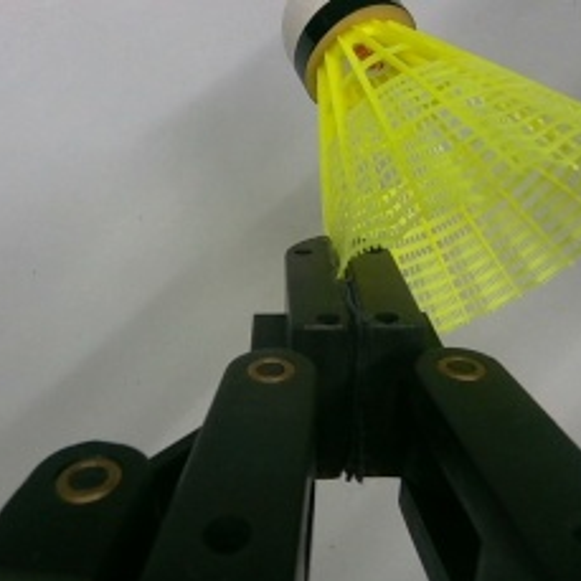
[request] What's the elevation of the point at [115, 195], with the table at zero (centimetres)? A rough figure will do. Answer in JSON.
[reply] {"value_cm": 0}
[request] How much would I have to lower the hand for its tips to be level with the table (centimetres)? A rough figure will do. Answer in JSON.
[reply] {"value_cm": 6}
